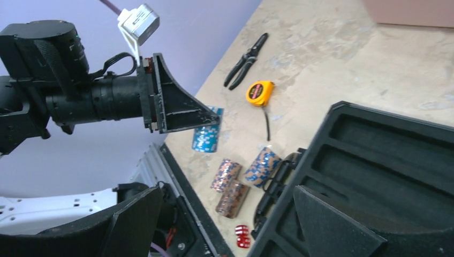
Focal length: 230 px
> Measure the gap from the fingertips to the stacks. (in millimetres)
294
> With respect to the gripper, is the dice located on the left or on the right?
right
